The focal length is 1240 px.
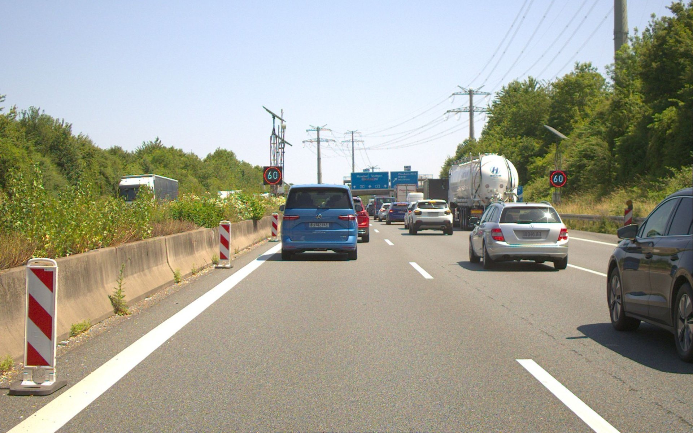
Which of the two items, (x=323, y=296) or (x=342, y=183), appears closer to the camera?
(x=323, y=296)

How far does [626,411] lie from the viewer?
8.80 m

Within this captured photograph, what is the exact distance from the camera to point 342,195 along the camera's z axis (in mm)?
29914

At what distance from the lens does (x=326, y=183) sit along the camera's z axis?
99.3 ft

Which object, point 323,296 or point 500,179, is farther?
point 500,179

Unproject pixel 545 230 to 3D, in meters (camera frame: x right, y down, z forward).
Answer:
(4.11, 0.37, 25.27)

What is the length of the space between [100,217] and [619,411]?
8.39 m

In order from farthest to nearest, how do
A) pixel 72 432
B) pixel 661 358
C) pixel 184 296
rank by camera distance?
1. pixel 184 296
2. pixel 661 358
3. pixel 72 432

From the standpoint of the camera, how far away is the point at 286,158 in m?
75.3

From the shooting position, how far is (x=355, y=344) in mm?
12785

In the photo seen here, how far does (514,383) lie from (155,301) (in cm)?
865

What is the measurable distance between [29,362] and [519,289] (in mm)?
11050

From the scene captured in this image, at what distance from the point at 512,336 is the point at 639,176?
6442 cm

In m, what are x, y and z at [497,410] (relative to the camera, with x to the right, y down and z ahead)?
(1.11, 1.42, 8.92)

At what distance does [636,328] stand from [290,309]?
501 cm

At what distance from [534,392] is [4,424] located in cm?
408

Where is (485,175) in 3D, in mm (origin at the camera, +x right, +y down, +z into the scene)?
(6924, -1786, 60479)

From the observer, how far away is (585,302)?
1812 cm

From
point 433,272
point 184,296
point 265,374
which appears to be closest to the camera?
point 265,374

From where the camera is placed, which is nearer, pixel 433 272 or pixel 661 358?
pixel 661 358

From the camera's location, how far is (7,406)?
8906 mm

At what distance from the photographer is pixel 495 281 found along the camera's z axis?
73.9 ft

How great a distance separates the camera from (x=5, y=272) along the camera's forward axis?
1153 cm
